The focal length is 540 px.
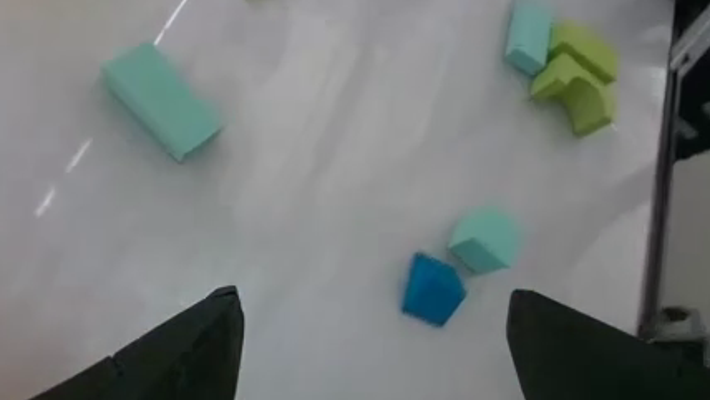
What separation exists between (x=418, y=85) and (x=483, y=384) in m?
0.200

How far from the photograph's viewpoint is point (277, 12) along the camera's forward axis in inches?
13.27

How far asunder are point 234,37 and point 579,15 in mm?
330

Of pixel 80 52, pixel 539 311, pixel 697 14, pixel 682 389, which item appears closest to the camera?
pixel 682 389

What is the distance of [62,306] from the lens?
235 mm

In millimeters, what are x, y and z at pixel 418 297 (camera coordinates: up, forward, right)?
(-57, 313, 37)

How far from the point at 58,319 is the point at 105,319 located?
20 mm

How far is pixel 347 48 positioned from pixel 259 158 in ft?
0.342

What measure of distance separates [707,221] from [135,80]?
2075mm

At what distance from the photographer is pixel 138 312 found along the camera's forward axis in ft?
0.817

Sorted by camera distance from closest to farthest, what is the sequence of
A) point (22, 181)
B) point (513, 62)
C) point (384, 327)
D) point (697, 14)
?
point (22, 181)
point (384, 327)
point (513, 62)
point (697, 14)

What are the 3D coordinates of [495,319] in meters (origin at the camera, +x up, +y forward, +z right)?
(-0.077, 0.347, 0.090)

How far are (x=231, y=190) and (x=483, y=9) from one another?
0.864ft

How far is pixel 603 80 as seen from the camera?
43.4 cm

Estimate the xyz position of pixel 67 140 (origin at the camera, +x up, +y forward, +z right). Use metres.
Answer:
(0.029, 0.257, -0.141)

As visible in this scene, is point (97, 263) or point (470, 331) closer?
point (97, 263)

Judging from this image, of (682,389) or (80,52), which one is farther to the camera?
(80,52)

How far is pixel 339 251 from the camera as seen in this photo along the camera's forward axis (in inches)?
12.14

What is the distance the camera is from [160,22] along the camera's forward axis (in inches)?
11.73

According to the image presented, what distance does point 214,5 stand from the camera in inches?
12.51

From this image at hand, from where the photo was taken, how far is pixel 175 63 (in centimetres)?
29.5

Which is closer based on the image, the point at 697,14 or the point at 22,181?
the point at 22,181

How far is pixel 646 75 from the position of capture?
0.516m
